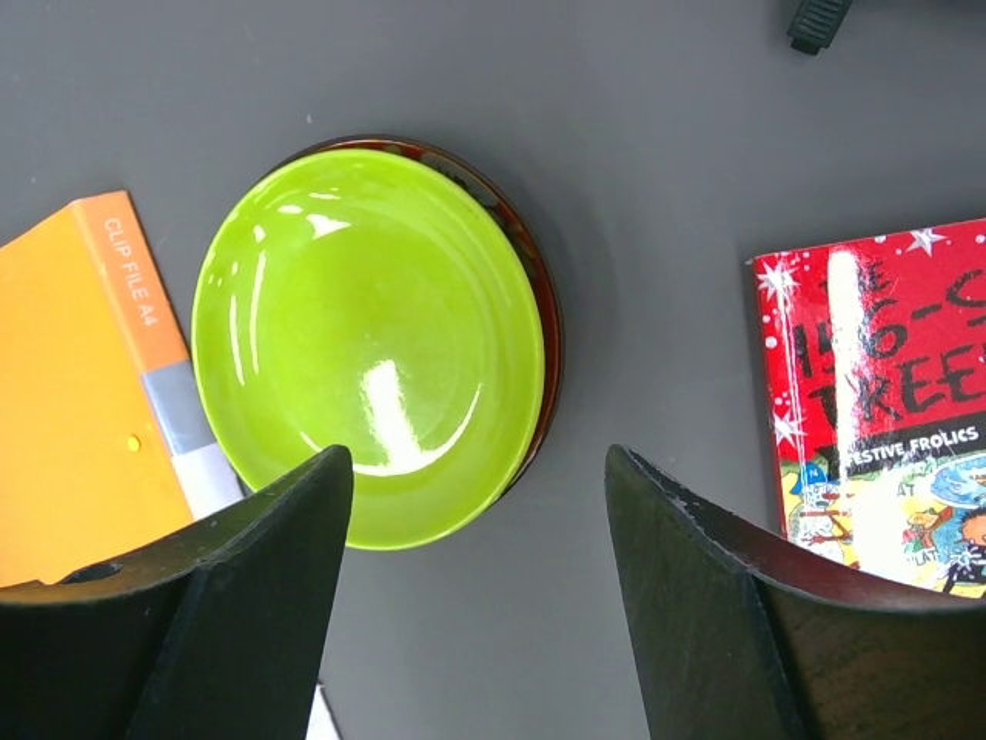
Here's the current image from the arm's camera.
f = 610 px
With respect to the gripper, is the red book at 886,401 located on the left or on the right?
right
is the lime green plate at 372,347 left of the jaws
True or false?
true
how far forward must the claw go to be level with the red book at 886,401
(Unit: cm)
around 3.2 cm
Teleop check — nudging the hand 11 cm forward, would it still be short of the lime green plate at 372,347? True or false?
false
